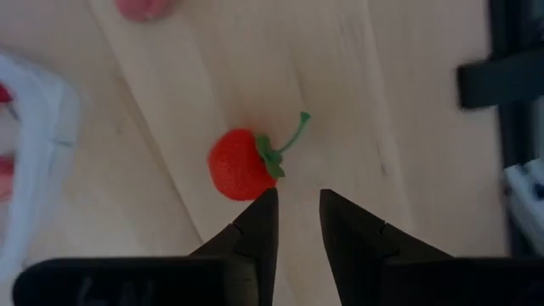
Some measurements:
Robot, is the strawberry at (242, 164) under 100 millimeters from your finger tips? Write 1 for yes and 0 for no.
1
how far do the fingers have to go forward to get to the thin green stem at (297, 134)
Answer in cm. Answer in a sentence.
The gripper's remaining advance to be level with the thin green stem at (297, 134) is 6.9 centimeters.
